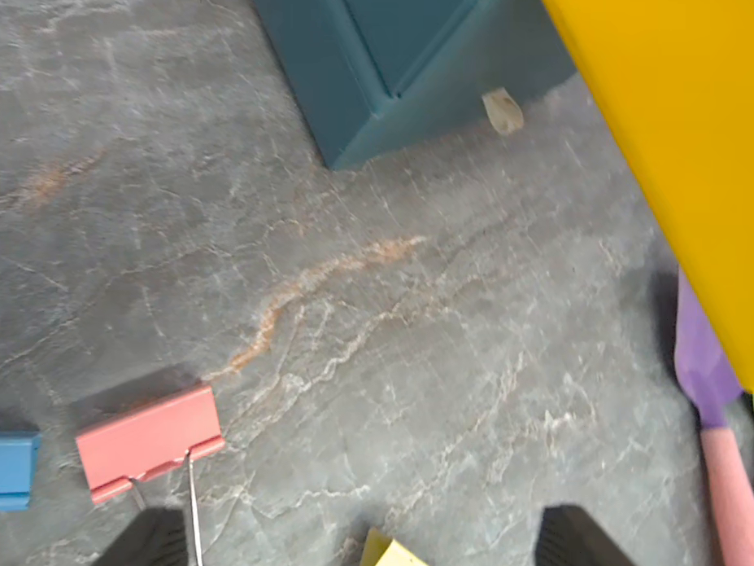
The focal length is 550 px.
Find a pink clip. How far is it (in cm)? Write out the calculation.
Position in the image: (131, 449)
Edge pixels: (138, 410), (163, 473)
Apparent size = sqrt((163 - 138)**2 + (473 - 410)**2) = 68 px
True size ~ 2.6 cm
Depth = focal length * true size / apparent size = 550 * 2.6 / 68 = 21.0 cm
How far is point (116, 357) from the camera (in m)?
0.231
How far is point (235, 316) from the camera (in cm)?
25.3
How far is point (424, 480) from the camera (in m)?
0.265
